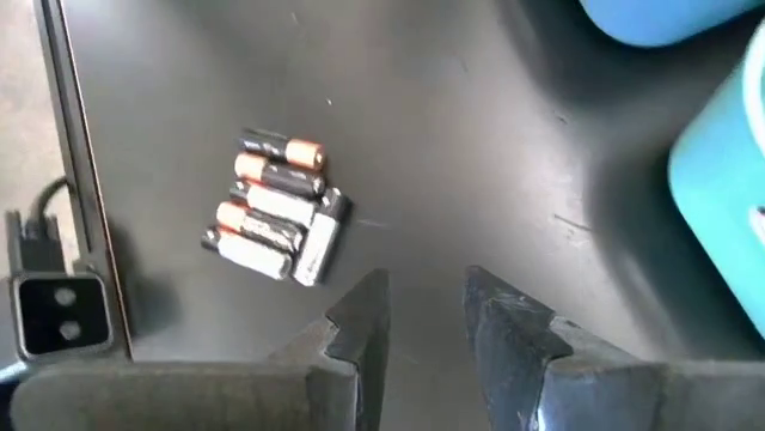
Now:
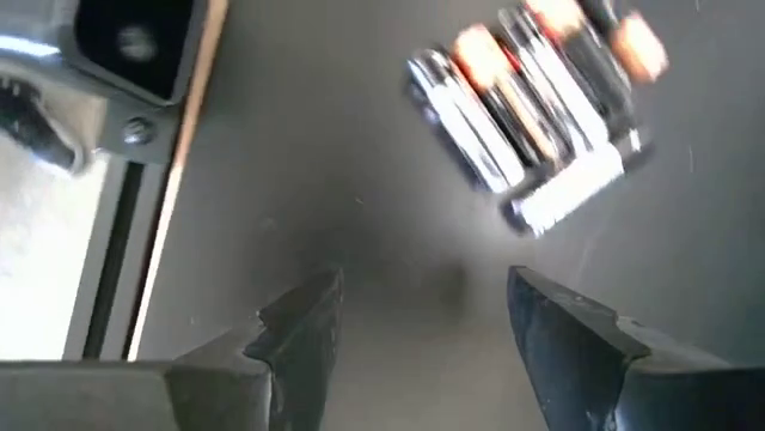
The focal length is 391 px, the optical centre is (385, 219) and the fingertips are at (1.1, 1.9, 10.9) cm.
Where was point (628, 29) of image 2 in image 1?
[287, 152]
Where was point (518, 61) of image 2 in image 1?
[248, 205]
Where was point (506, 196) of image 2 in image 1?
[287, 275]
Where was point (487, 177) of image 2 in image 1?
[271, 272]
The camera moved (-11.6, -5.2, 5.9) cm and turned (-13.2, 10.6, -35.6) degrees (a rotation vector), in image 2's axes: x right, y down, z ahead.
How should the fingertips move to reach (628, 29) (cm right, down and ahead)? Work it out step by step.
In image 1: (287, 152)
Lens distortion: small
Corrected for the turn = (287, 152) rotated by (13.2, -10.6, 35.6) degrees = (295, -24)
Parallax in x = 295 - 628 = -333 px
Pixels from centre = 295 - 385 = -90 px
Depth = (focal length × move right - pixels from centre × move ahead) / parallax = (391 × (-11.6) - (-90) × 5.9) / (-333) = (-4535.6 - (-531)) / (-333) = -4004.6 / (-333) = 12.0 cm
Right of the camera = (x - centre x) × depth / focal length = (628 - 385) × 12.0 / 391 = 7.5 cm
Down from the camera = (y - centre y) × depth / focal length = (29 - 219) × 12.0 / 391 = -5.8 cm
From the fingertips = (right, down, depth) - fingertips = (7.5, -5.8, 12.0) - (1.1, 1.9, 10.9) = (6.4, -7.7, 1.1) cm
Would the fingertips close on that exact spot? no
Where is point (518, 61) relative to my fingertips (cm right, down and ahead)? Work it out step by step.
In image 1: (248, 205)
Lens distortion: small
Corrected for the turn = (248, 205) rotated by (13.2, -10.6, 35.6) degrees = (223, -2)
Parallax in x = 223 - 518 = -295 px
Pixels from centre = 223 - 385 = -162 px
Depth = (focal length × move right - pixels from centre × move ahead) / parallax = (391 × (-11.6) - (-162) × 5.9) / (-295) = (-4535.6 - (-955.8)) / (-295) = -3579.8 / (-295) = 12.1 cm
Right of the camera = (x - centre x) × depth / focal length = (518 - 385) × 12.1 / 391 = 4.1 cm
Down from the camera = (y - centre y) × depth / focal length = (61 - 219) × 12.1 / 391 = -4.9 cm
From the fingertips = (right, down, depth) - fingertips = (4.1, -4.9, 12.1) - (1.1, 1.9, 10.9) = (3.0, -6.8, 1.2) cm
Would the fingertips close on that exact spot? no
